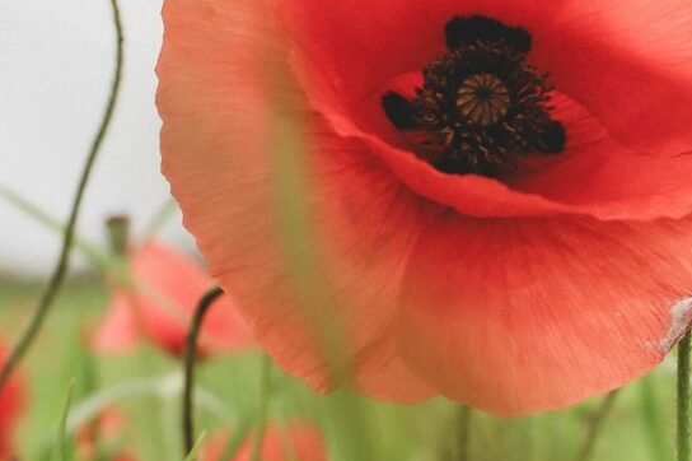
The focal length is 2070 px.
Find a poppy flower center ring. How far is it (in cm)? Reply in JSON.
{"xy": [480, 102], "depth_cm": 24.1}
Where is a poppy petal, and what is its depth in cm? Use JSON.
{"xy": [272, 102], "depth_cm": 21.0}
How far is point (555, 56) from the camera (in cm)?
23.6
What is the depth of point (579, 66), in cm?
23.5
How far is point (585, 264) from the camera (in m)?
0.218
